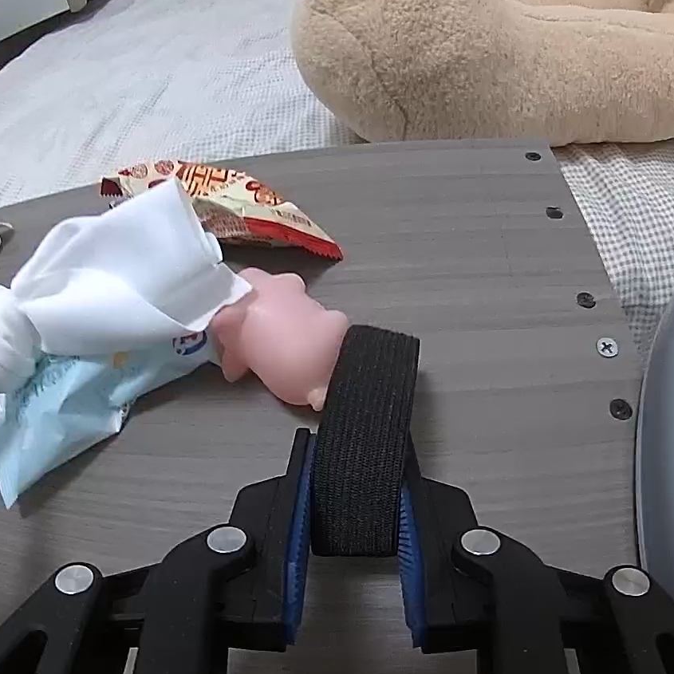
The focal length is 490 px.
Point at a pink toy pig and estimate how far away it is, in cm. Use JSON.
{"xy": [278, 333], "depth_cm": 13.7}
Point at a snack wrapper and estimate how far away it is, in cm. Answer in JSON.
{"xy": [234, 206], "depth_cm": 18.4}
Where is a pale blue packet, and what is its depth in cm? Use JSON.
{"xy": [75, 401], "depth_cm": 14.2}
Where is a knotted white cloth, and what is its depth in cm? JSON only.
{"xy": [137, 275], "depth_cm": 12.9}
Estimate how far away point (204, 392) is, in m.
0.162
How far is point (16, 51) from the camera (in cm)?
110.3
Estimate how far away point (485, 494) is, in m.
0.131
